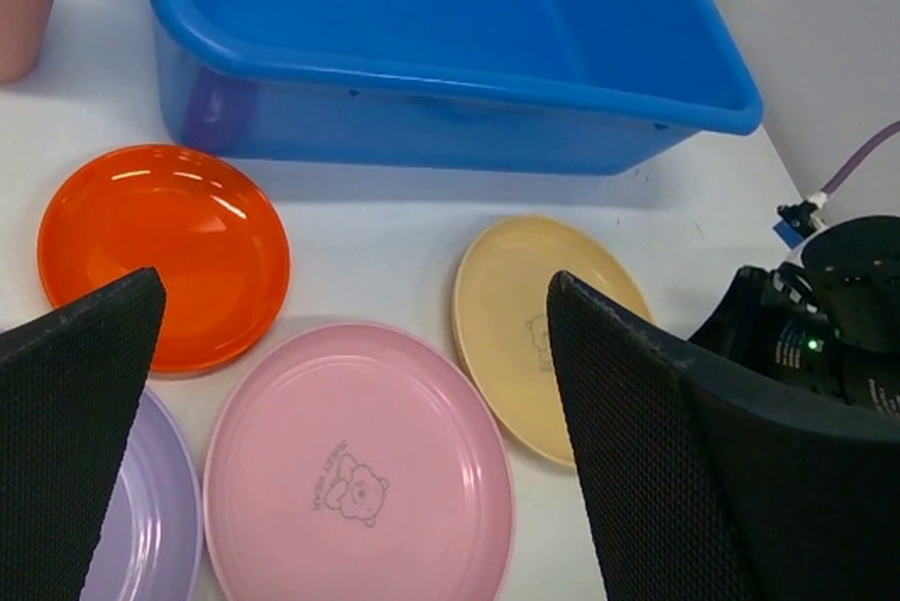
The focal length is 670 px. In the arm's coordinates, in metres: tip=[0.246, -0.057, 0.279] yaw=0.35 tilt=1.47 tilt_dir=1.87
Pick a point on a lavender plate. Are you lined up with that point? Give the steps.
Lavender plate: at (146, 562)
Spot straight below the gripper: (144, 484)
Offset right in the image ~ 0.008 m
Offset up in the image ~ -0.037 m
Image right, in the arm's axes = (cos(yaw), sin(yaw)) = (cos(0.35), sin(0.35)) = (0.939, 0.343)
Image up, in the arm's axes = (-sin(yaw), cos(yaw)) = (-0.343, 0.939)
Move = offset right * image right + offset up * image up = 0.008 * (0.939, 0.343) + (-0.037) * (-0.343, 0.939) = (0.020, -0.032) m
Target = tip + move = (0.246, -0.057) + (0.020, -0.032) = (0.266, -0.089) m
Length of the move = sqrt(0.020**2 + (-0.032)**2) = 0.038 m
Lined up (within 0.02 m)? 0.038 >= 0.02, so no
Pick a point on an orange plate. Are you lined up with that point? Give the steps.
Orange plate: at (171, 209)
Spot straight below the gripper: (144, 484)
Offset right in the image ~ -0.016 m, after correcting for the viewing angle (in raw pixels, the point is right of the landing spot)
Offset up in the image ~ 0.163 m
Image right, in the arm's axes = (cos(yaw), sin(yaw)) = (cos(0.35), sin(0.35)) = (0.939, 0.343)
Image up, in the arm's axes = (-sin(yaw), cos(yaw)) = (-0.343, 0.939)
Move = offset right * image right + offset up * image up = -0.016 * (0.939, 0.343) + 0.163 * (-0.343, 0.939) = (-0.071, 0.148) m
Target = tip + move = (0.246, -0.057) + (-0.071, 0.148) = (0.175, 0.091) m
Length of the move = sqrt((-0.071)**2 + 0.148**2) = 0.164 m
Lined up (within 0.02 m)? 0.164 >= 0.02, so no
